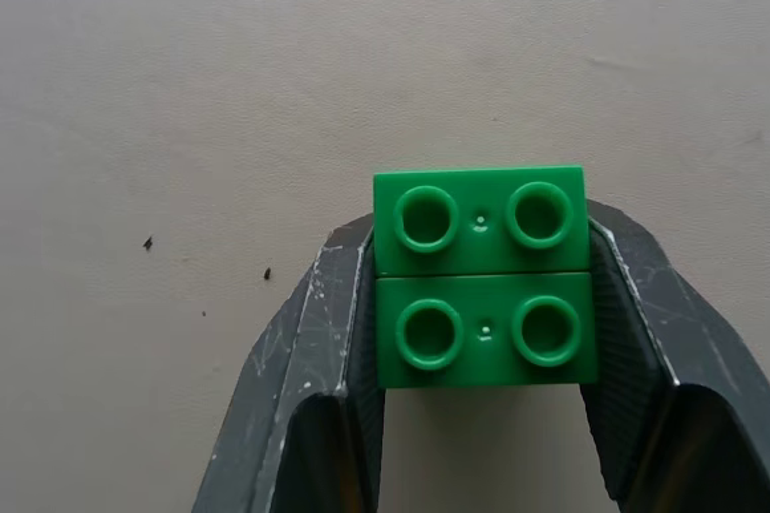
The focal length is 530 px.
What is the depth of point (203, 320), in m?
0.12
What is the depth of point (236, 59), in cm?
12.9
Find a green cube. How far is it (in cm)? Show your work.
Position in the image: (521, 327)
Edges: (484, 275), (487, 384)
Apparent span = √((487 - 484)² + (384 - 275)²) = 109 px
True span ≈ 1.6 cm
Distance from the camera = focal length × true span / apparent span = 530 × 1.6 / 109 = 7.8 cm
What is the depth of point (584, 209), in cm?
7.9
